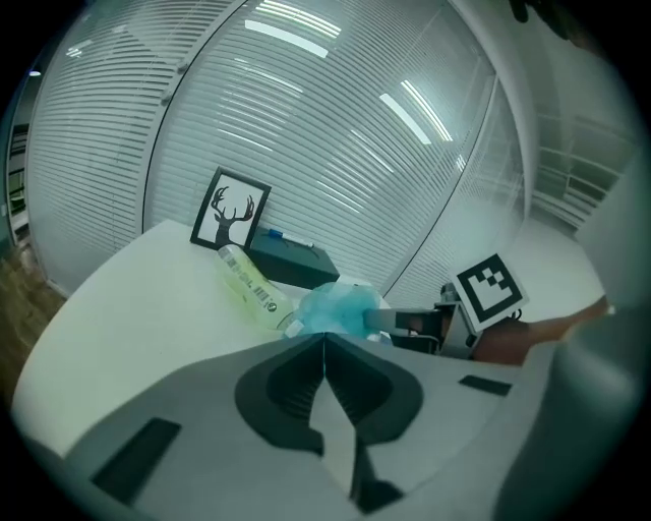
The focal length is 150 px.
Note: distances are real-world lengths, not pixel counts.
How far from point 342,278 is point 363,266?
11.3cm

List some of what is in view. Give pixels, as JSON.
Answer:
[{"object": "bag", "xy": [335, 307]}]

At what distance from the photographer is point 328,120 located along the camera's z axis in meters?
0.339

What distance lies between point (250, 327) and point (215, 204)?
0.299m

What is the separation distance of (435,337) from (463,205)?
91.9 centimetres

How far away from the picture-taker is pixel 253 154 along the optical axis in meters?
0.335

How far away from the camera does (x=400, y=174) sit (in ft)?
1.585

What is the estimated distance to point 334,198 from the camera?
1.531ft

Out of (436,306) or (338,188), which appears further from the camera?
(338,188)

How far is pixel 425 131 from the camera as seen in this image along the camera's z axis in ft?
1.349

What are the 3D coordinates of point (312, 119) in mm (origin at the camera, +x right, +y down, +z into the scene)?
(-34, -386, 328)

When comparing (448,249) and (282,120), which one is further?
(448,249)

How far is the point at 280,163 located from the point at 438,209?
71.0 centimetres

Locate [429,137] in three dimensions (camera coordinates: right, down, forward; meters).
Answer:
(0.404, -0.477, 0.427)

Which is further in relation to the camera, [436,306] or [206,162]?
[206,162]

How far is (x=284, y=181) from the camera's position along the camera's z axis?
1.304 feet

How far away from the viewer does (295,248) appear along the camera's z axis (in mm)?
412

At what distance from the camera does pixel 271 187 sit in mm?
364
